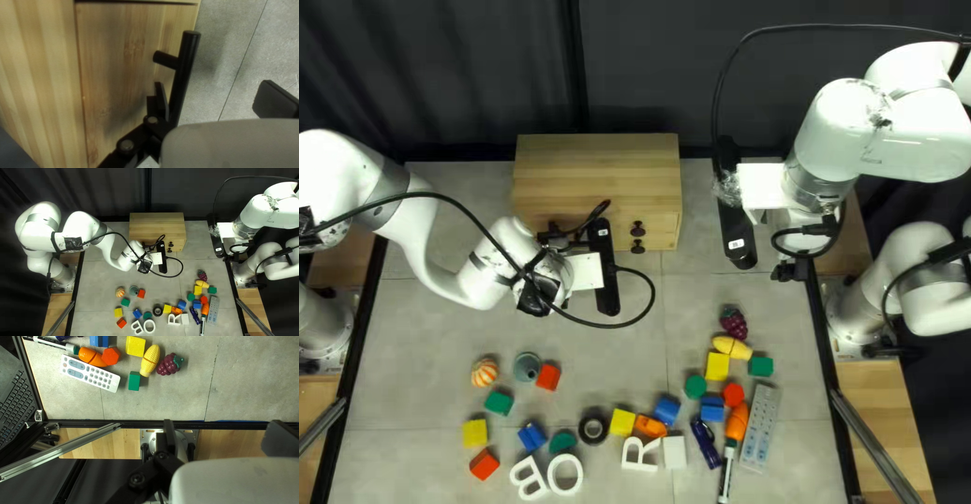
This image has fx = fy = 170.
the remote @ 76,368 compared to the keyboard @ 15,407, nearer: the remote
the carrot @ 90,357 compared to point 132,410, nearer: the carrot @ 90,357
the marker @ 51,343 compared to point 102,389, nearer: the marker @ 51,343
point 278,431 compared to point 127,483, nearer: point 127,483
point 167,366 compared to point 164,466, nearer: point 164,466
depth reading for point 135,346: 38.6 centimetres
